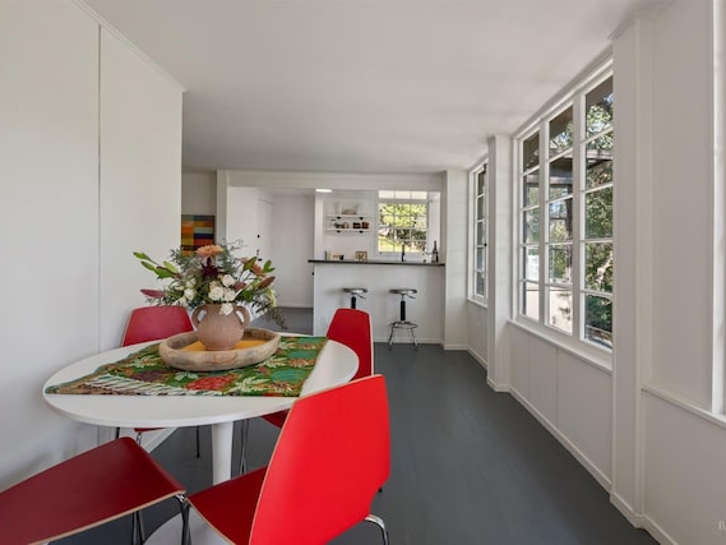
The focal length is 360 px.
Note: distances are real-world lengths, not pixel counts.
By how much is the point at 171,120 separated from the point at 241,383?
2095 millimetres

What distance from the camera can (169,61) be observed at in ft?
7.13

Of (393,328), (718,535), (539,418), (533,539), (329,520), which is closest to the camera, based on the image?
(329,520)

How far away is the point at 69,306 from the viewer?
166 cm

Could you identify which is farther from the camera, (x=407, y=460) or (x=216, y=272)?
(x=407, y=460)

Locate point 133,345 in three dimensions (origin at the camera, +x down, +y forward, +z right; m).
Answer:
(0.37, 1.81, -1.17)

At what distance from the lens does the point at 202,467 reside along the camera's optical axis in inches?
79.1

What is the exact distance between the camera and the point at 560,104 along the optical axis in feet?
8.46

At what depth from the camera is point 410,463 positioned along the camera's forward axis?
210 centimetres

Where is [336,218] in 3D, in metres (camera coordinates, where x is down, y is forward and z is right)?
(-1.03, 6.89, -0.52)

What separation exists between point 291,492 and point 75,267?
5.19 ft

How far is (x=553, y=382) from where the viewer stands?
2523mm

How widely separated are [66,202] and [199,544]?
5.20ft

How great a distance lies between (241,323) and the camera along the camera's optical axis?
1.50m

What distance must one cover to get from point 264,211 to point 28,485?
6.18 meters

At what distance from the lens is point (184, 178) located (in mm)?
5253

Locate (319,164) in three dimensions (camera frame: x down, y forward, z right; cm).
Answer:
(-139, 460, -56)

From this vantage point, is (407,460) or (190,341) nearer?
(190,341)

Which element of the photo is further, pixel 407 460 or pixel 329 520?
pixel 407 460

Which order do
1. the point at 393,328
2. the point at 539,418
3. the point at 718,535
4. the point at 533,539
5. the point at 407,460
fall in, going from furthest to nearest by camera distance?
the point at 393,328 > the point at 539,418 > the point at 407,460 > the point at 533,539 > the point at 718,535

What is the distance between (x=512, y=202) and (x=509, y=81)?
1.19m

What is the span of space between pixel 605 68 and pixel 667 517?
2.25 metres

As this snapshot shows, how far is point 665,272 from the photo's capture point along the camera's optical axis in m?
1.58
